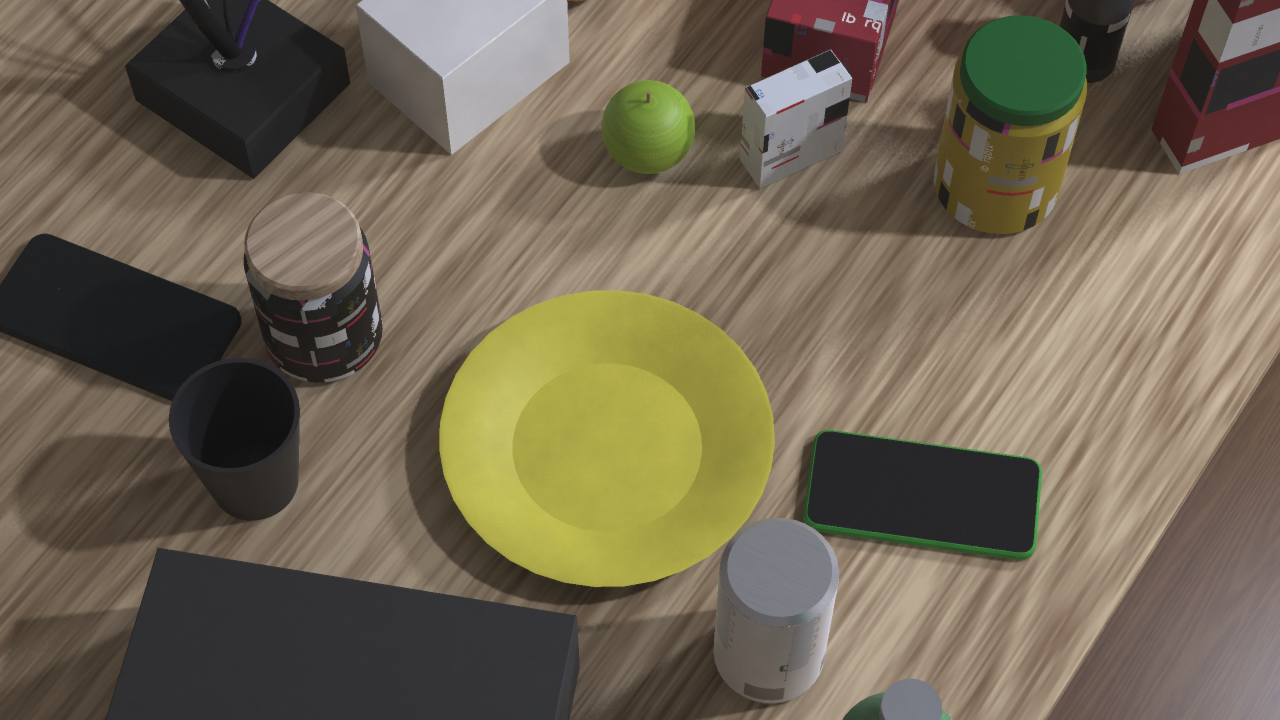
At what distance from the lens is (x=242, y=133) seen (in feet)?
5.046

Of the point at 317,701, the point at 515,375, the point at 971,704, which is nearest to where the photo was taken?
the point at 317,701

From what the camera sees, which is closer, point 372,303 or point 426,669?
point 426,669

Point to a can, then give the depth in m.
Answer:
(774, 609), 1.286 m

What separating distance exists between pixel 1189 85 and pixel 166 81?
669mm

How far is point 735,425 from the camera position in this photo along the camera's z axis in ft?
4.811

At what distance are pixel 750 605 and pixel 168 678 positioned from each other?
0.327 meters

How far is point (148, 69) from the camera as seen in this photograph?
156.3cm

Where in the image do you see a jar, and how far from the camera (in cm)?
(1010,124), 144.8 cm

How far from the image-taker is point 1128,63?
1621 mm

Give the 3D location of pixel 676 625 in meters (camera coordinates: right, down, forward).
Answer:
(0.022, 0.159, 1.413)

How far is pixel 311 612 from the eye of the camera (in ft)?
4.367

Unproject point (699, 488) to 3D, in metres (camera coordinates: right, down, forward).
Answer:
(0.037, 0.079, 1.451)

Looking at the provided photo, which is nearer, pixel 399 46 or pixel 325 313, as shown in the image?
pixel 325 313

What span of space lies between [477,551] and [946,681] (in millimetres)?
293

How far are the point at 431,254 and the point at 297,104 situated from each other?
0.449 feet

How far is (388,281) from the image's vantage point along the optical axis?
5.028 feet

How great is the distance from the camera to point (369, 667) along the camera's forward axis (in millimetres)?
1315

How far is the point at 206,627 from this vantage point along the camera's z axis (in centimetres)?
132.6
